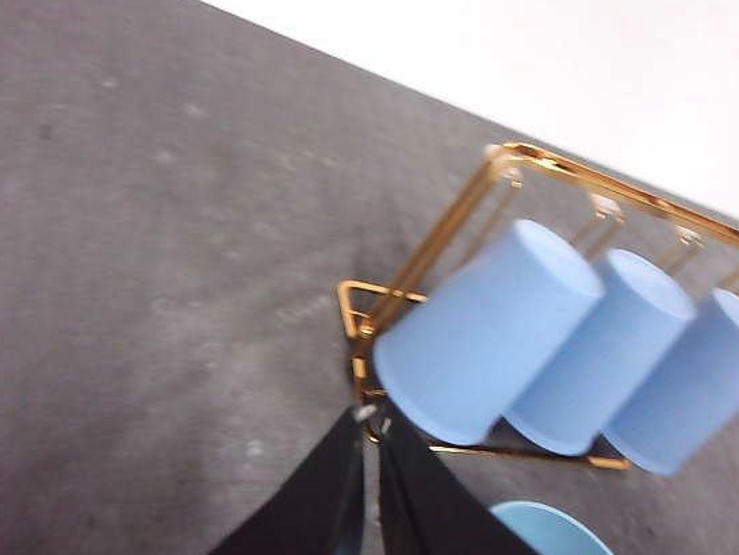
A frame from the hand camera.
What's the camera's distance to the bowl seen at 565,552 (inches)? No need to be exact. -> 13in
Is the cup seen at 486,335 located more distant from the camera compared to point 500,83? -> no
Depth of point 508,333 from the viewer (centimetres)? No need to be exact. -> 30cm
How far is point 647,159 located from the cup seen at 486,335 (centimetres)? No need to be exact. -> 68cm
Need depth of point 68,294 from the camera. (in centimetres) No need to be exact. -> 34cm
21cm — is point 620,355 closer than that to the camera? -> no
